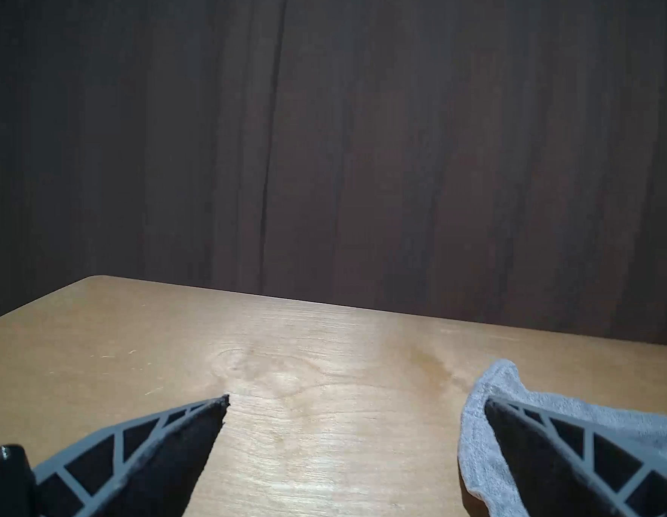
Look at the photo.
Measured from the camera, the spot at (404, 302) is 103 centimetres away.
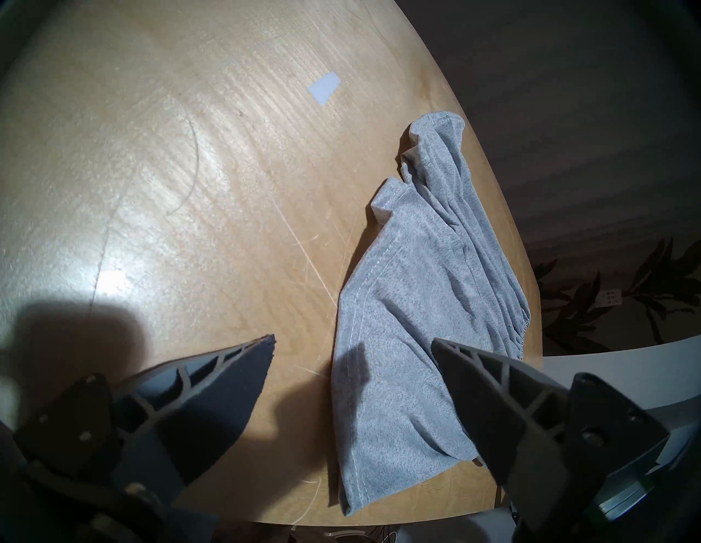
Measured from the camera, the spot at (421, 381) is 19 centimetres away.
